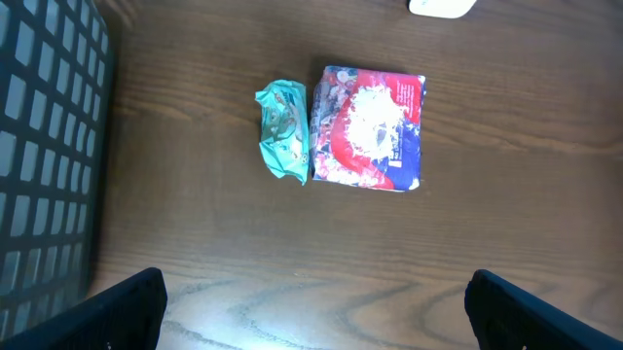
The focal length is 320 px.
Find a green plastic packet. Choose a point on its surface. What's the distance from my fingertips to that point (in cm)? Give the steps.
Where the fingertips would meet: pixel (310, 287), depth ≈ 9.5 cm
Green plastic packet: pixel (284, 141), depth ≈ 34.5 cm
Ahead = object depth - fingertip depth = 34.5 - 9.5 = 25.0 cm
Right of the fingertips ≈ -3.1 cm
Down from the fingertips ≈ -7.1 cm
Total distance = sqrt(ahead^2 + right^2 + down^2) = sqrt(25.0^2 + (-3.1)^2 + (-7.1)^2) = 26.2 cm
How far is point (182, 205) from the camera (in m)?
0.358
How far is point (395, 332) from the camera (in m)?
0.372
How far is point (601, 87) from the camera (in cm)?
47.3
